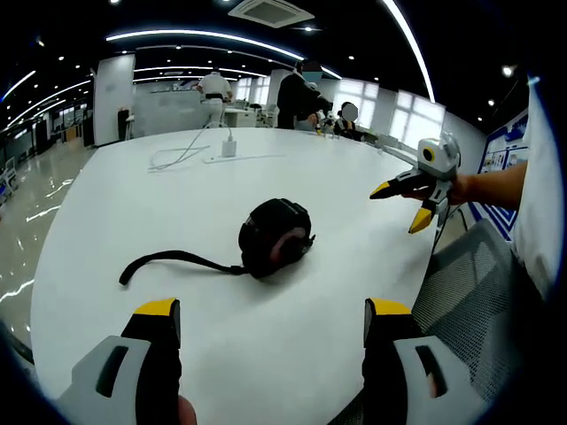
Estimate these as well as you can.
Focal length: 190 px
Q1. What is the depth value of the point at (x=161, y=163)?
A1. Approximately 46.9 cm.

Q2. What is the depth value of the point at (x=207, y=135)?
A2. Approximately 82.9 cm.

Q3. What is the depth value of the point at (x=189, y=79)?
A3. Approximately 437.4 cm.

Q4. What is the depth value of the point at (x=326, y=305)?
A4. Approximately 19.9 cm.

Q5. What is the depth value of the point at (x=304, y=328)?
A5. Approximately 16.9 cm.

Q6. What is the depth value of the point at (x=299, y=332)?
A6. Approximately 16.5 cm.

